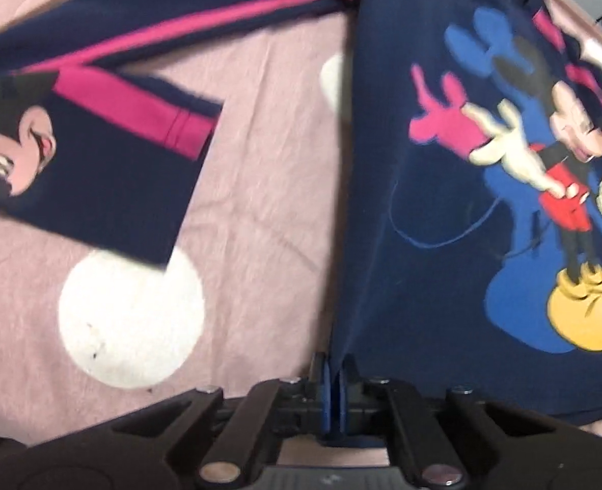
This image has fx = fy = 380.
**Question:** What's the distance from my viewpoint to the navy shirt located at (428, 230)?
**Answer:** 21.2 cm

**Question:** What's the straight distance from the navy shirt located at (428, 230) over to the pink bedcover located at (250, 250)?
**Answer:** 10.3 cm

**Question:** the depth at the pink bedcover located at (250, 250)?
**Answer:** 18.5 cm

